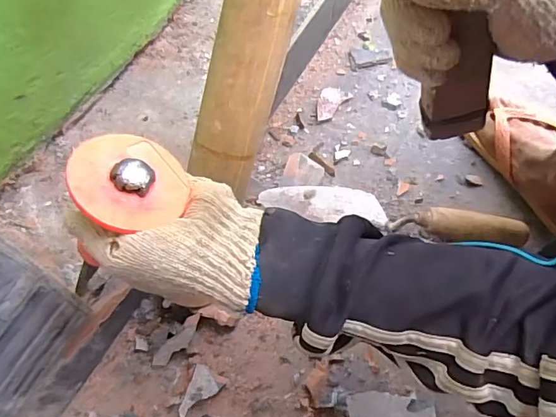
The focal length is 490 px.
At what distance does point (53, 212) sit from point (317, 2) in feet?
1.287

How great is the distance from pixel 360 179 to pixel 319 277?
0.338 m

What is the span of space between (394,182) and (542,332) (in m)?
0.355

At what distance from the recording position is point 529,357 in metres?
0.268

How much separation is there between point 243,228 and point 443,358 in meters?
0.140

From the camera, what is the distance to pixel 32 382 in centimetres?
37.7

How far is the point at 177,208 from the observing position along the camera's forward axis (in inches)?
12.56

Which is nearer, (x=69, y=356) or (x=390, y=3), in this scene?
(x=390, y=3)

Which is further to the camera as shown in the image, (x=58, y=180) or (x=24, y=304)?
(x=58, y=180)

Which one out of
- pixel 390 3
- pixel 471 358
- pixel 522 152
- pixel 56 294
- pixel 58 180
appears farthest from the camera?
pixel 522 152

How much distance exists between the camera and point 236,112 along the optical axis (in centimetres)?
39.3

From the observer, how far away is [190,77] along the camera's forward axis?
0.543 metres

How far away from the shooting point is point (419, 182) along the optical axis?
0.613 meters

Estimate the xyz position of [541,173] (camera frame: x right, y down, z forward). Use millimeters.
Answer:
(296, -40, 559)

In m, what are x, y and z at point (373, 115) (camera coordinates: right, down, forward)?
(0.127, -0.124, 0.652)

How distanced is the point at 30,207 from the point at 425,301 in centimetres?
37.6

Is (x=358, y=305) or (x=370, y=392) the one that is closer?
(x=358, y=305)

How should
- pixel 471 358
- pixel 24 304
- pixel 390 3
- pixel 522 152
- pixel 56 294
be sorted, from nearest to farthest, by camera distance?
pixel 390 3 < pixel 471 358 < pixel 24 304 < pixel 56 294 < pixel 522 152

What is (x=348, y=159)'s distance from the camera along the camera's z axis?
61.6cm

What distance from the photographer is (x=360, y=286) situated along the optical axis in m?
0.285

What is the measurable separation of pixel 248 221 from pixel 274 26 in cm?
15.6

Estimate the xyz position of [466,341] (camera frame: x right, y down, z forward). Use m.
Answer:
(0.105, 0.074, 0.278)

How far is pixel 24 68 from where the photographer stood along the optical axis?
40.9 centimetres
